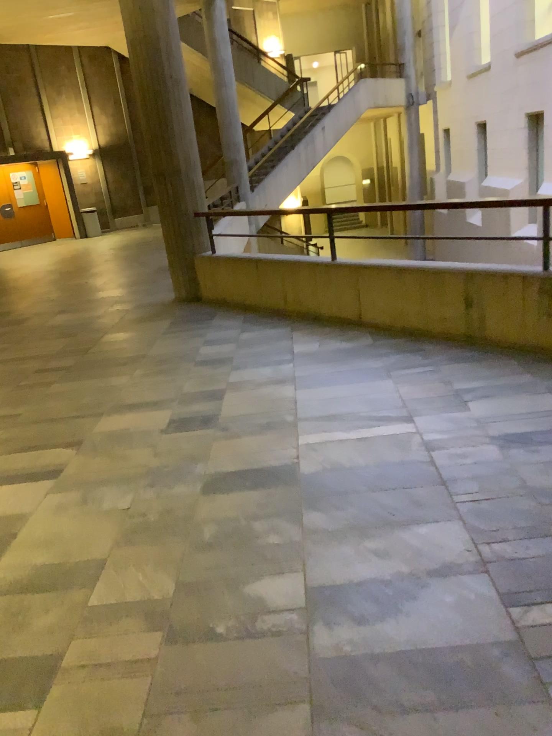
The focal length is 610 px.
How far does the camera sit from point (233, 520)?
248 cm

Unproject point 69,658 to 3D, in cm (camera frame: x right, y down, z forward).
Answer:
(-63, 92, 187)

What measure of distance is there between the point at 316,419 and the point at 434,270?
1.68m

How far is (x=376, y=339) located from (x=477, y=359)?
36.1 inches

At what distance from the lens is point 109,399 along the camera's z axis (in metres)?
4.02

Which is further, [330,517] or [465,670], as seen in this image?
[330,517]

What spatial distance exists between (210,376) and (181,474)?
1.34 meters

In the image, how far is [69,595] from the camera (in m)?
2.17

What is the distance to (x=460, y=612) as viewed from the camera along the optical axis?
1.85 metres

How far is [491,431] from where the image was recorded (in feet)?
9.51

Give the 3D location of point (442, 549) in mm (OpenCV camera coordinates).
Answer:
(590, 664, 2139)

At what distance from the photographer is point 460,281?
4.15 meters

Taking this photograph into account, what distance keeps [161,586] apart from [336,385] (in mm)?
1882

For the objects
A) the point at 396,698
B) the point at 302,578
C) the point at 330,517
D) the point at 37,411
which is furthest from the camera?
the point at 37,411

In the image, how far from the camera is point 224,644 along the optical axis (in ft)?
6.03

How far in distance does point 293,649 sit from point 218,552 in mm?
591

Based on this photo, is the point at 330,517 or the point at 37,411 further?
the point at 37,411

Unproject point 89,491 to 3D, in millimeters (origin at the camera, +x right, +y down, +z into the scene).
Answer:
(-874, 620, 2869)

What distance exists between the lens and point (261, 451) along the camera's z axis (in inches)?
119

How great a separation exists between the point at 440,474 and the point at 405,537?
467 millimetres

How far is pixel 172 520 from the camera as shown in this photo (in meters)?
2.54

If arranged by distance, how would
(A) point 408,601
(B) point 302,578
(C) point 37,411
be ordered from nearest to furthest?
(A) point 408,601 → (B) point 302,578 → (C) point 37,411

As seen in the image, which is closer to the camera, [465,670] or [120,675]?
[465,670]
